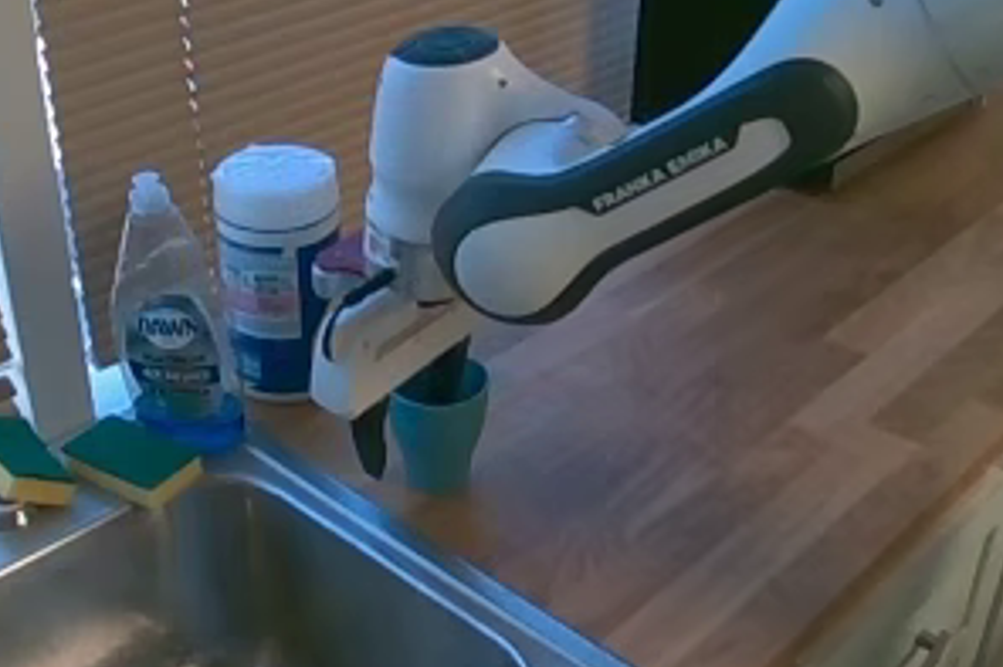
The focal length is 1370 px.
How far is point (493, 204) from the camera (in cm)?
79.2
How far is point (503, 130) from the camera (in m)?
0.878
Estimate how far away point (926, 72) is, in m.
0.717
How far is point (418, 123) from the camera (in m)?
0.867
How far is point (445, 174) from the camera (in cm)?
88.5
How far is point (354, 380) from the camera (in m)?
0.938
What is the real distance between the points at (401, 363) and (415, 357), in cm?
1.6
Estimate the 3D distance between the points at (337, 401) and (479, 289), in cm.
18.1
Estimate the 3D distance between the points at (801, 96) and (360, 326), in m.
0.336
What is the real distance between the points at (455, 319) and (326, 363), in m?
0.126
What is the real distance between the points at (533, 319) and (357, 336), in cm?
14.9
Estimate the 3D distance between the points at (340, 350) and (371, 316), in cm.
3.1
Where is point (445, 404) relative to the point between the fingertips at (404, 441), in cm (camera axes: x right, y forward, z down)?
3.3, 0.8, -2.9
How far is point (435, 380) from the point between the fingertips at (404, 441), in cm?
5.4
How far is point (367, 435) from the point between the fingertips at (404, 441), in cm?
7.1
